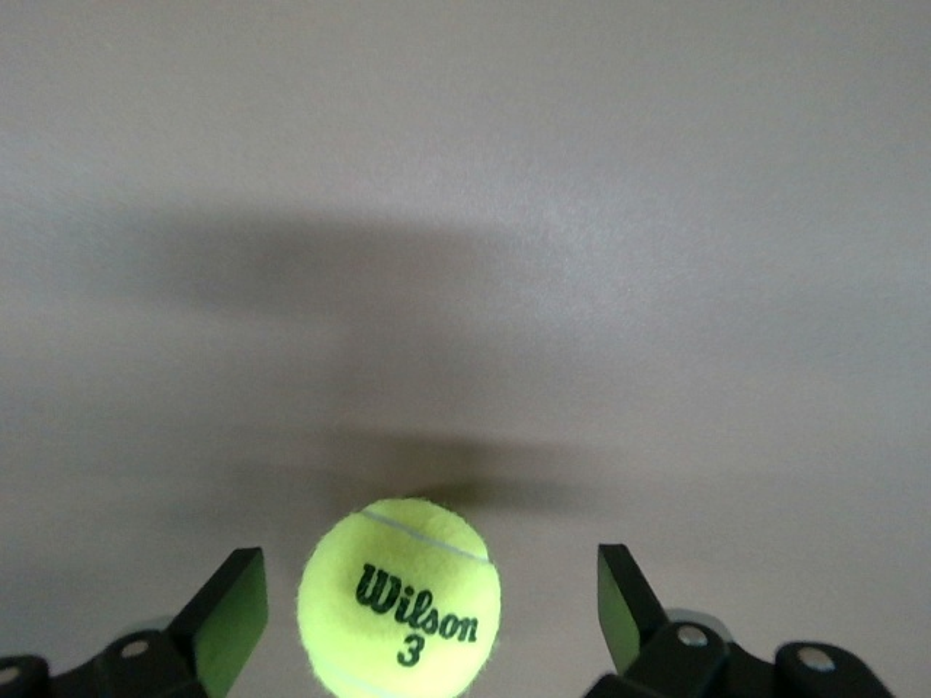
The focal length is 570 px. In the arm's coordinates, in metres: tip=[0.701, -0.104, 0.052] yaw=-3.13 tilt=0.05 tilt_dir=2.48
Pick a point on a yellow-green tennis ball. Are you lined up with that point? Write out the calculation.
Yellow-green tennis ball: pixel (399, 595)
Where the gripper would land: (432, 534)
Error right in the picture: about -0.009 m
Error up in the picture: about -0.012 m
Picture right, in the arm's axes = (cos(yaw), sin(yaw)) = (cos(-3.13), sin(-3.13)) = (-1.000, -0.012)
Picture up, in the arm's axes = (-sin(yaw), cos(yaw)) = (0.012, -1.000)
Move = error right * picture right + error up * picture up = -0.009 * (-1.000, -0.012) + (-0.012) * (0.012, -1.000) = (0.009, 0.012) m
New position = tip + move = (0.701, -0.104) + (0.009, 0.012) = (0.710, -0.092) m
Distance to move = sqrt(0.009^2 + 0.012^2) = 0.015 m
Lined up (within 0.02 m)? 0.015 < 0.02, so yes
